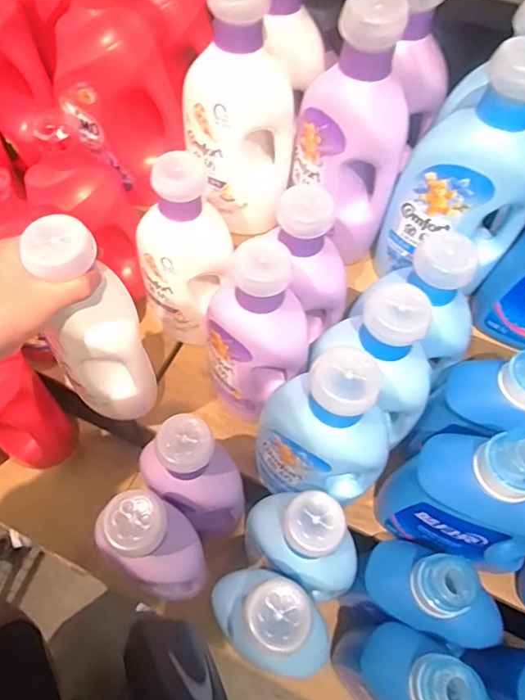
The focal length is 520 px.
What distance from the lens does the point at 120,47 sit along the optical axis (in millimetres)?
585

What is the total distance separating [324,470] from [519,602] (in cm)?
34.5

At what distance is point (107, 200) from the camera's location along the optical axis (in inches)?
27.09

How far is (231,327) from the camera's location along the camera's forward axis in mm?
599

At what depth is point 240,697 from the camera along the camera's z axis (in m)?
1.351

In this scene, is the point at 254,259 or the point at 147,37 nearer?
the point at 254,259

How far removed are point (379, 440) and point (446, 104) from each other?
0.405 meters

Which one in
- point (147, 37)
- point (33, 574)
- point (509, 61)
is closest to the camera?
point (509, 61)

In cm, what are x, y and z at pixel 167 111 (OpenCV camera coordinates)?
(-12.7, -31.8, 67.3)

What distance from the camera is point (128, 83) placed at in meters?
0.612

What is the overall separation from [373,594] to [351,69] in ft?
1.939

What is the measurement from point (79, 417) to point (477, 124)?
0.745 metres

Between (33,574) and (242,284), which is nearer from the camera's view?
(242,284)

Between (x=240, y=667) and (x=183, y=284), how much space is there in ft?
3.779

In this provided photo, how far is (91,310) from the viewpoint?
49.3 cm

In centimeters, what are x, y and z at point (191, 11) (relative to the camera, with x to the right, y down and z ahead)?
(-9.3, -44.1, 65.5)

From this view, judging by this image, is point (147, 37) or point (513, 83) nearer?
point (513, 83)

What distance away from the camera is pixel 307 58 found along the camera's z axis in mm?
646

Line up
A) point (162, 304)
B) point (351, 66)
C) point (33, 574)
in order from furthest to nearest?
point (33, 574) → point (162, 304) → point (351, 66)

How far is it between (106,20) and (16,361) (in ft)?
1.420

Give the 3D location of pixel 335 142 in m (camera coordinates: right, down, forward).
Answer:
(0.083, -0.239, 0.591)

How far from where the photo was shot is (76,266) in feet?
1.469

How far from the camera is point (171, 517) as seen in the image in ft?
2.016
